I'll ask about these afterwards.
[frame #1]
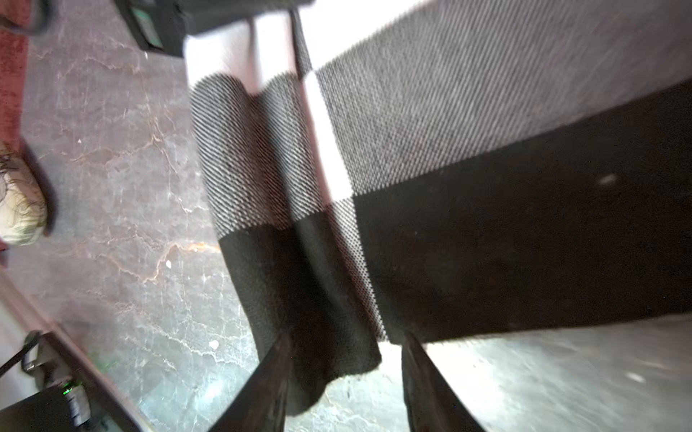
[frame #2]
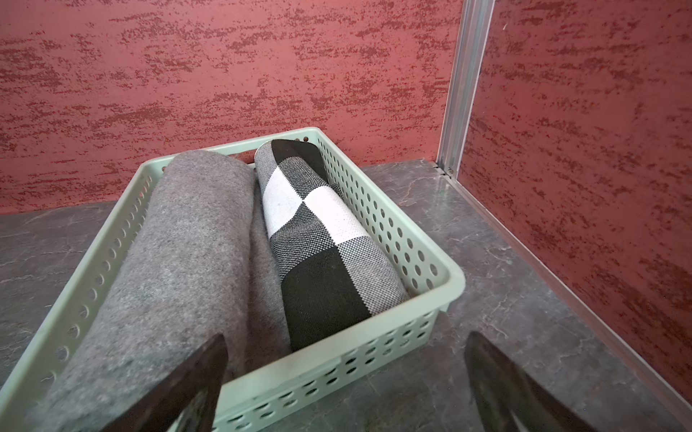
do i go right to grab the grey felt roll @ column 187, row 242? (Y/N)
N
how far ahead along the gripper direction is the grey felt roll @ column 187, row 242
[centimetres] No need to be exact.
11
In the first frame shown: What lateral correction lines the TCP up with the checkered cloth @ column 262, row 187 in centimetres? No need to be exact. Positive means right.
-5
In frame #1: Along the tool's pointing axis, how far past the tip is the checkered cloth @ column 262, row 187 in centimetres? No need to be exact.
6
